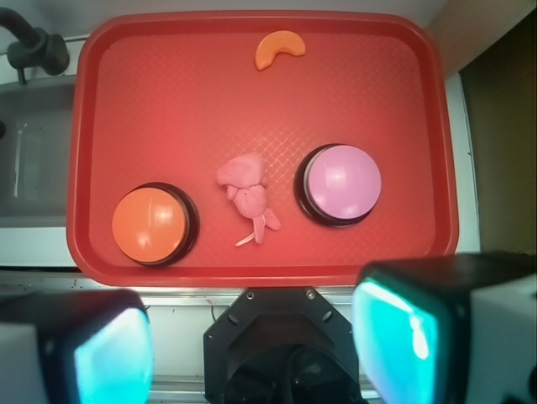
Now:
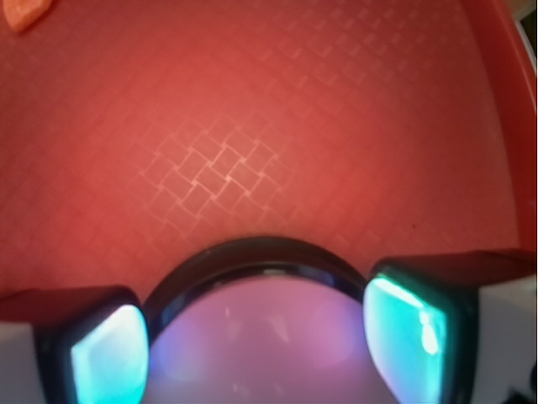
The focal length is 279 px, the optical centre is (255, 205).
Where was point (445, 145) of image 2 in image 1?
[402, 137]
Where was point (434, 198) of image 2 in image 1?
[396, 154]
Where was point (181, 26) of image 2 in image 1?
[318, 90]
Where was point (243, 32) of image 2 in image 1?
[337, 94]
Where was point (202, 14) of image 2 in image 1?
[325, 87]
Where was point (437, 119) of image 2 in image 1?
[400, 128]
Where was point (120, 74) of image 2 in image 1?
[298, 103]
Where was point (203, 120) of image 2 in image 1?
[322, 120]
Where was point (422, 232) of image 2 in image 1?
[391, 165]
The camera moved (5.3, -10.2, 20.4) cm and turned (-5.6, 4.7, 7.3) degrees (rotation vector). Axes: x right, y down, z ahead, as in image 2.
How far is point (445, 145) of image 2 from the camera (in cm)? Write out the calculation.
Match in image 1: (402, 137)
Lens distortion: too large to triangulate
Depth by eye ≈ 10.4 cm
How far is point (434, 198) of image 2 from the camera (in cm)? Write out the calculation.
Match in image 1: (396, 154)
Lens distortion: too large to triangulate
Depth by eye ≈ 10.4 cm
